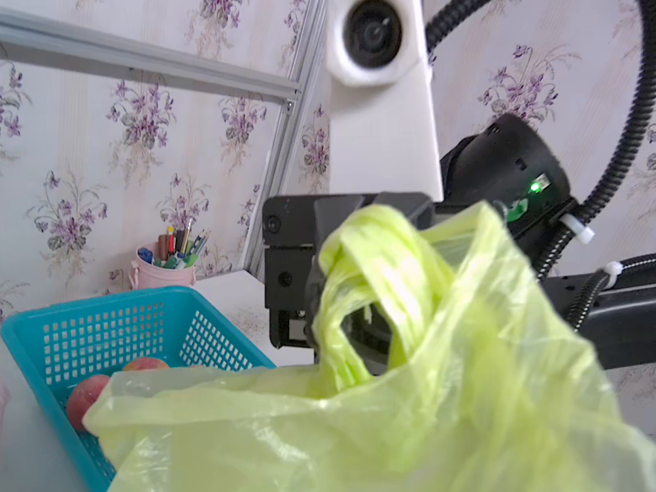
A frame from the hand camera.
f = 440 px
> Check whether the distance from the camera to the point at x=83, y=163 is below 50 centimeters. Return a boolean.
false
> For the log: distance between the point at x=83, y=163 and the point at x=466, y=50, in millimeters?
approx 646 millimeters
